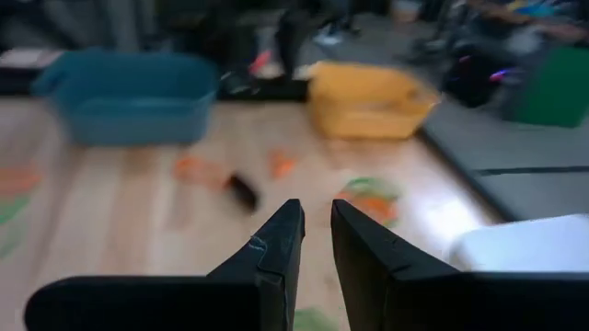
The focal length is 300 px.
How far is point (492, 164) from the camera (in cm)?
217.1
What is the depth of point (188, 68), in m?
0.482
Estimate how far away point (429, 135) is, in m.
0.539
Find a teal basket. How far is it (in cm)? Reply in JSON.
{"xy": [132, 99], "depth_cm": 48.4}
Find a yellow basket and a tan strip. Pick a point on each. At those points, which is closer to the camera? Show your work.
Yellow basket: at (371, 102), depth ≈ 60.7 cm
Tan strip: at (125, 254), depth ≈ 28.5 cm
Comparison: 28.5 < 60.7
Closer: tan strip
